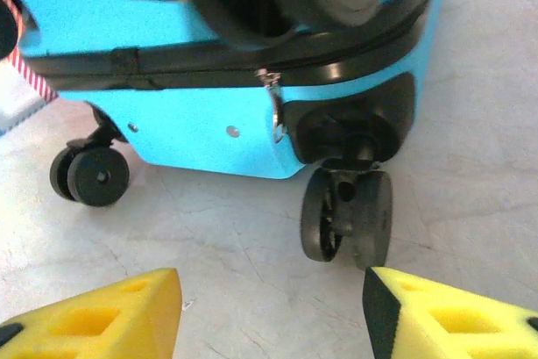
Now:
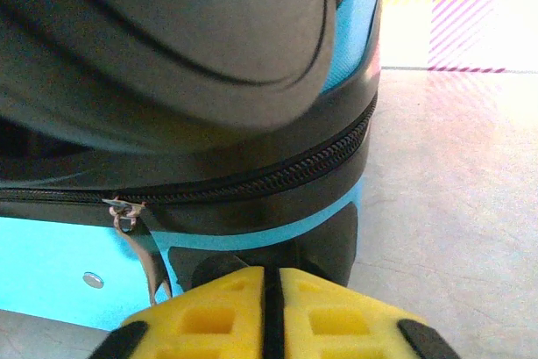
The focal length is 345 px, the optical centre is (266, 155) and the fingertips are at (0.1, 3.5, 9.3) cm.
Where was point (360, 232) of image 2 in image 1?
[431, 99]
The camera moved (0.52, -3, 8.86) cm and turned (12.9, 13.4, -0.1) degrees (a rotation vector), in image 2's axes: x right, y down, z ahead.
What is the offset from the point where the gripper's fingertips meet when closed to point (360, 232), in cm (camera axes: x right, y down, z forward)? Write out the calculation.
Same point in image 1: (431, 99)
Lens distortion: small
With the camera's turn undone = (431, 99) rotated by (-12.9, -13.4, 0.1) degrees = (339, 179)
Disparity in y = 179 - 232 = -53 px
Pixels from centre = 179 - 155 = 24 px
Depth = (focal length × move down - pixels from centre × move ahead) / disparity = (345 × (-3) - 24 × 8.86) / (-53) = (-1035 - 212.64) / (-53) = -1247.64 / (-53) = 23.5 cm
Right of the camera = (x - centre x) × depth / focal length = (360 - 266) × 23.5 / 345 = 6.4 cm
Down from the camera = (y - centre y) × depth / focal length = (232 - 155) × 23.5 / 345 = 5.2 cm
From the fingertips = (right, down, depth) - fingertips = (6.4, 5.2, 23.5) - (0.1, 3.5, 9.3) = (6.3, 1.7, 14.2) cm
Is that point where the fingertips would close? no
